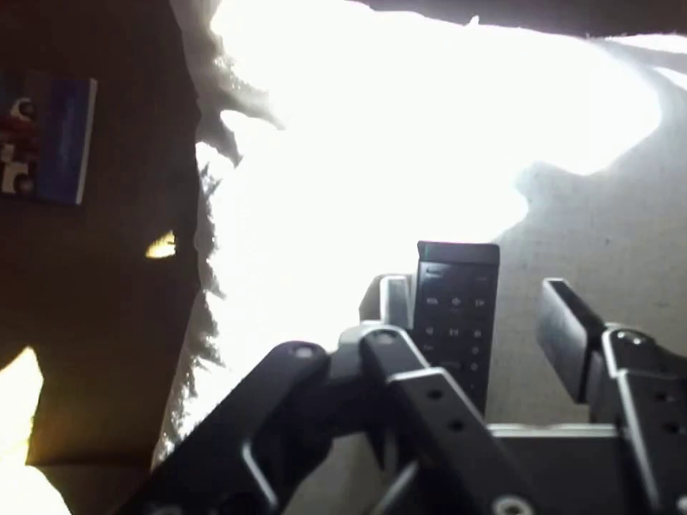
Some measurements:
Estimate the distance from the camera to the remote at pixel x=455, y=308.
=> Looks like 25.7 cm.
What's the camera depth reading for point x=673, y=319?
=> The camera is 30.5 cm from point x=673, y=319.
Check whether the distance from the camera to the book at pixel x=8, y=136 is below 30 cm. (Y/N)
=> N
How big is the depth gap between point x=147, y=104 and point x=249, y=354?
=> 32.3 cm farther.
